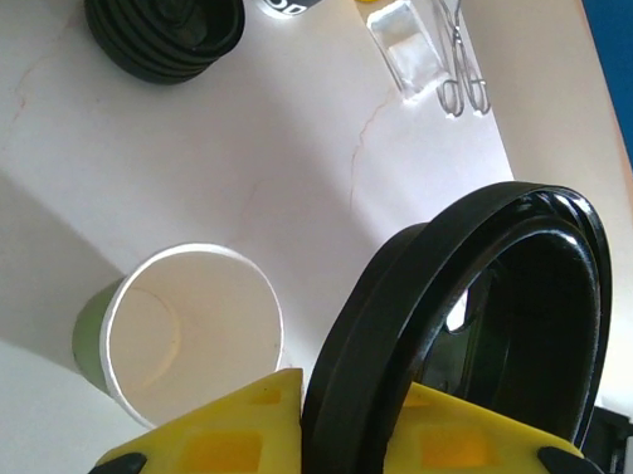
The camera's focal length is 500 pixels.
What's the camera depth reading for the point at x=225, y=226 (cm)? 37.1
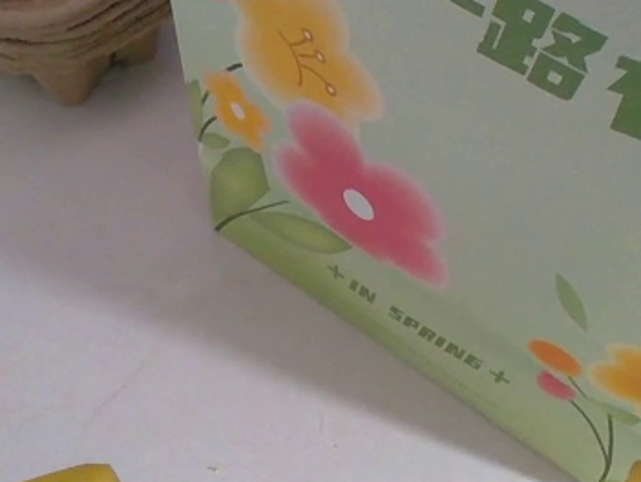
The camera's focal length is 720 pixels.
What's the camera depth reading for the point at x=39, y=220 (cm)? 32.3
